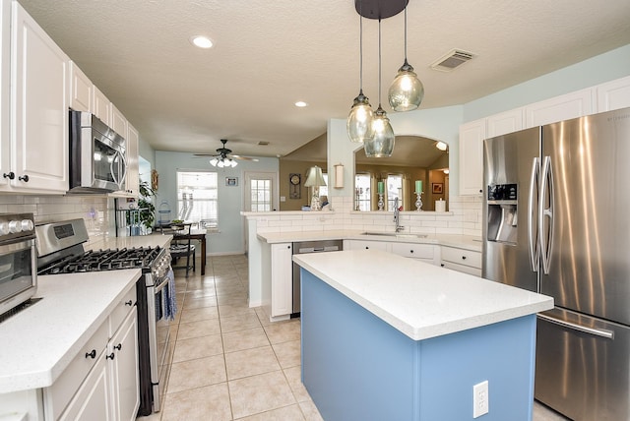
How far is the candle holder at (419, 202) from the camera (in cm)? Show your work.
Edges: (419, 192), (418, 211)
Real size ≈ 24.3 cm
Apparent size = √((419 − 418)² + (211 − 192)²) = 19 px
Focal length ≈ 300 px
Distance from the camera = focal length × real size ÷ apparent size = 300 × 24.3 ÷ 19 = 383.7 cm
